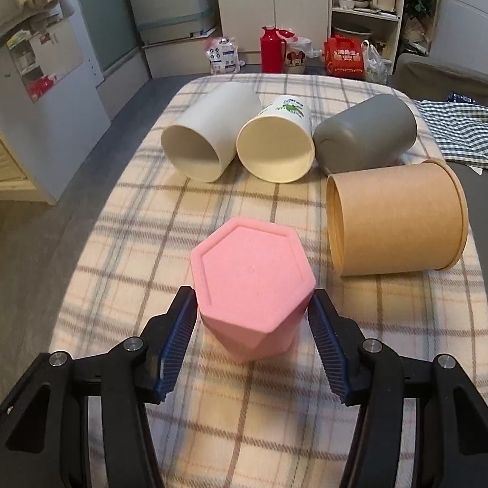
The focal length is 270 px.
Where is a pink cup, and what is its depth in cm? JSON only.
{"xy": [254, 280], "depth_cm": 10.3}
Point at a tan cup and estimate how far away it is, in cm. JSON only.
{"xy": [402, 218], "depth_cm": 14.3}
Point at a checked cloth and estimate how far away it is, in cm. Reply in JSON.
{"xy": [258, 428], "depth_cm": 14.0}
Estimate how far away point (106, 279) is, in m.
0.21
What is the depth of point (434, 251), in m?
0.15
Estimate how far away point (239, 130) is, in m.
0.24
